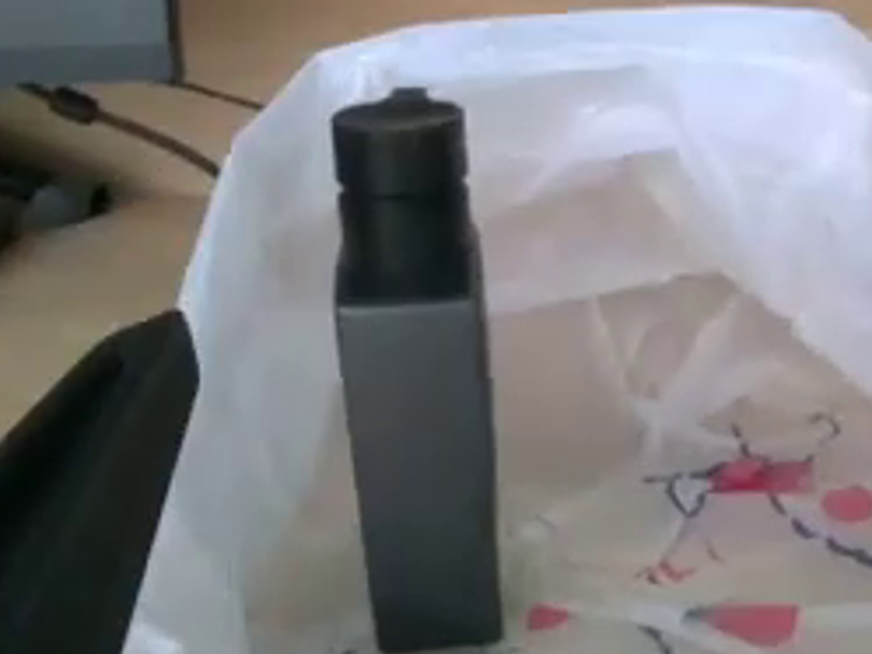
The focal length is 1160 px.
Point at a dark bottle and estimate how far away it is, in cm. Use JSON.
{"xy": [407, 274], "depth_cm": 27.0}
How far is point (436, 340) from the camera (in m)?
0.266
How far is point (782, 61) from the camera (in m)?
0.346
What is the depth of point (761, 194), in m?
0.364
